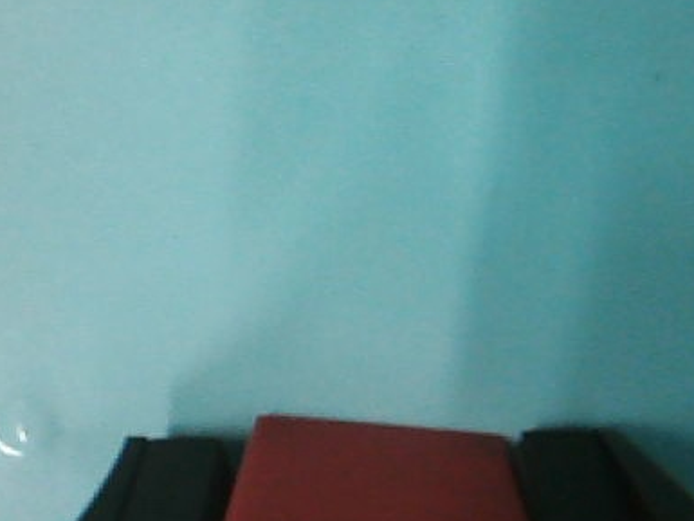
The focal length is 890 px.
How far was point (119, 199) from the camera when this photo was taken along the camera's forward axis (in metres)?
0.12

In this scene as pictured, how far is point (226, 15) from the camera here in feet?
0.37

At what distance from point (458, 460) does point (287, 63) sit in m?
0.06

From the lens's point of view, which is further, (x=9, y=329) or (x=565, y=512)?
(x=9, y=329)

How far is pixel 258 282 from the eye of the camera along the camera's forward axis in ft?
0.40

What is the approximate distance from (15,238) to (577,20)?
7.8 cm

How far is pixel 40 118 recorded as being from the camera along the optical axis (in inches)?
4.59

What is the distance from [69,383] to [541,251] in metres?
0.07

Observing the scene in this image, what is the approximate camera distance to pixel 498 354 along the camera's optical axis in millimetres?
121

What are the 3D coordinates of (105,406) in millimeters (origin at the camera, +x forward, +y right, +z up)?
(126, -34, -20)

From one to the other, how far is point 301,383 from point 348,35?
47 millimetres

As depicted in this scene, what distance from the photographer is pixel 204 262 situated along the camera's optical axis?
120mm

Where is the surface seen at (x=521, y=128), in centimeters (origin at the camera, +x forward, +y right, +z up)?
(11.3, 2.2, 1.7)

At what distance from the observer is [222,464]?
115mm

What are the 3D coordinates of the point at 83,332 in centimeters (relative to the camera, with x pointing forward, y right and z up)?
(12.4, -3.6, -1.0)

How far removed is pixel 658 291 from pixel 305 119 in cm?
5.2

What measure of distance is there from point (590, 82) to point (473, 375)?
0.04 meters

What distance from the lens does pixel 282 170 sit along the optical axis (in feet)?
0.38

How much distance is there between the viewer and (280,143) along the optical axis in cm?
11.6

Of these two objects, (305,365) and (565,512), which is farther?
(305,365)
